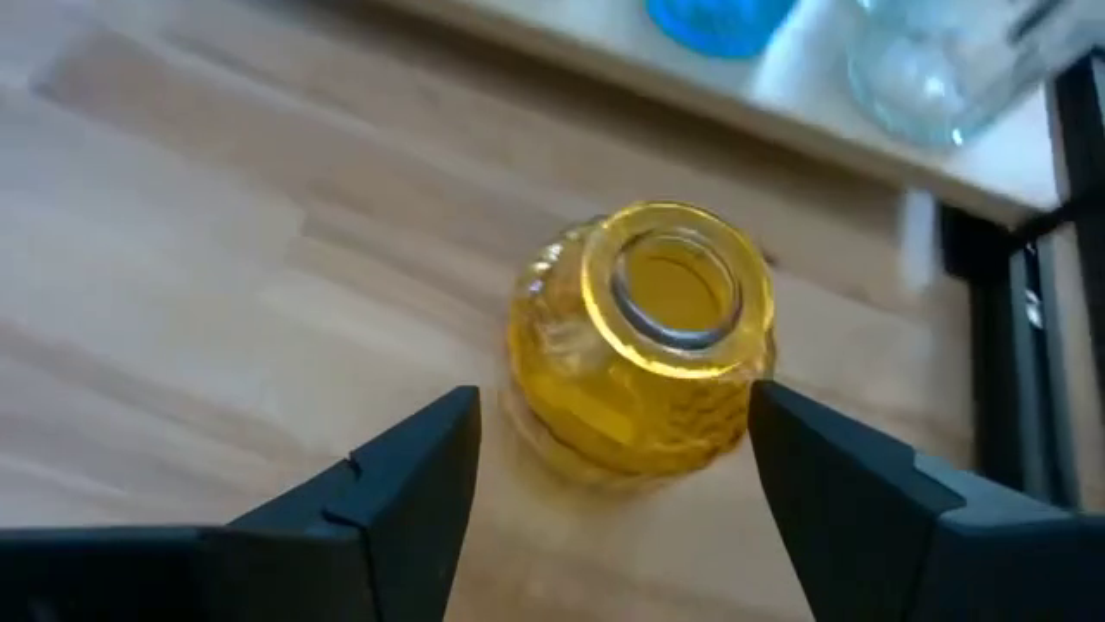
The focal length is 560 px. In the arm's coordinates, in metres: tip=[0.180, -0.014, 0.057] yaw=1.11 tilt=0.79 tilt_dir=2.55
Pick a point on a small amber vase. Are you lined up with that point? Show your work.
Small amber vase: at (643, 304)
Where the gripper would land, going straight down: (610, 417)
Error right in the picture ≈ 0.006 m
Error up in the picture ≈ 0.022 m
Picture right, in the arm's axes = (cos(yaw), sin(yaw)) = (cos(1.11), sin(1.11)) = (0.445, 0.896)
Picture up, in the arm's axes = (-sin(yaw), cos(yaw)) = (-0.896, 0.445)
Move = error right × picture right + error up × picture up = 0.006 × (0.445, 0.896) + 0.022 × (-0.896, 0.445) = (-0.017, 0.015) m
Goal = tip + move = (0.180, -0.014) + (-0.017, 0.015) = (0.163, 0.001) m
Distance to move = √((-0.017)² + 0.015²) = 0.023 m
Lined up (within 0.02 m)? 0.023 ≥ 0.02, so no
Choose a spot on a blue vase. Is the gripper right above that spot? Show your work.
Blue vase: at (727, 28)
Where the gripper would land, going straight down: (610, 417)
Error right in the picture ≈ 0.051 m
Error up in the picture ≈ 0.146 m
Picture right, in the arm's axes = (cos(yaw), sin(yaw)) = (cos(1.11), sin(1.11)) = (0.445, 0.896)
Picture up, in the arm's axes = (-sin(yaw), cos(yaw)) = (-0.896, 0.445)
Move = error right × picture right + error up × picture up = 0.051 × (0.445, 0.896) + 0.146 × (-0.896, 0.445) = (-0.108, 0.111) m
Goal = tip + move = (0.180, -0.014) + (-0.108, 0.111) = (0.072, 0.097) m
Distance to move = √((-0.108)² + 0.111²) = 0.155 m
Lined up (within 0.02 m)? 0.155 ≥ 0.02, so no
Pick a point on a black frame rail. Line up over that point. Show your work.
Black frame rail: at (998, 258)
Where the gripper would land, going straight down: (610, 417)
Error right in the picture ≈ 0.178 m
Error up in the picture ≈ 0.086 m
Picture right, in the arm's axes = (cos(yaw), sin(yaw)) = (cos(1.11), sin(1.11)) = (0.445, 0.896)
Picture up, in the arm's axes = (-sin(yaw), cos(yaw)) = (-0.896, 0.445)
Move = error right × picture right + error up × picture up = 0.178 × (0.445, 0.896) + 0.086 × (-0.896, 0.445) = (0.002, 0.198) m
Goal = tip + move = (0.180, -0.014) + (0.002, 0.198) = (0.182, 0.184) m
Distance to move = √(0.002² + 0.198²) = 0.198 m
Lined up already (within 0.02 m)? 0.198 ≥ 0.02, so no
